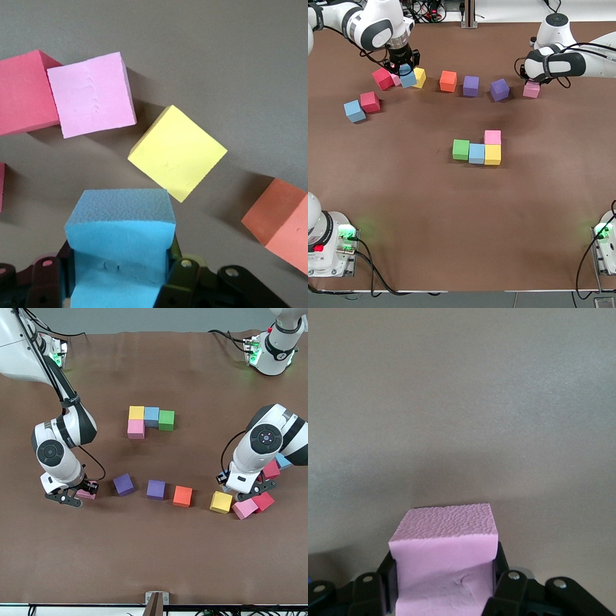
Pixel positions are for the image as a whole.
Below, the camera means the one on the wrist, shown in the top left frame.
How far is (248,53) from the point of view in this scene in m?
0.26

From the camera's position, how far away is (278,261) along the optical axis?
29.7 cm

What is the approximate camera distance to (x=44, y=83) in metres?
0.20

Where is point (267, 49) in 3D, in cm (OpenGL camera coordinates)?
(11.6, 10.7, -26.2)

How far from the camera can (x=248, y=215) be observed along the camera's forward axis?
0.923ft

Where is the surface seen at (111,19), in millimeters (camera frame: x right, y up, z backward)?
(-44, 138, -253)

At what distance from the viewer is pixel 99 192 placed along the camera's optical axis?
0.16m

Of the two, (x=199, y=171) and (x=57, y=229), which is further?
(x=57, y=229)

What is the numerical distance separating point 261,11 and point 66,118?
0.22 meters

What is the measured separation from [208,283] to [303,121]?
0.23 m

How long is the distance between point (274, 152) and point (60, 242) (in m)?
0.26

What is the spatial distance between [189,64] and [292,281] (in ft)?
0.92

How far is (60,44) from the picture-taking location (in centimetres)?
25.5

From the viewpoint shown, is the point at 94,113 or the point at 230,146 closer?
the point at 94,113

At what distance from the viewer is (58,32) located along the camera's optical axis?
0.830 ft

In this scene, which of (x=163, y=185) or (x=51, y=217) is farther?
(x=51, y=217)

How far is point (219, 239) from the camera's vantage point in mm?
291

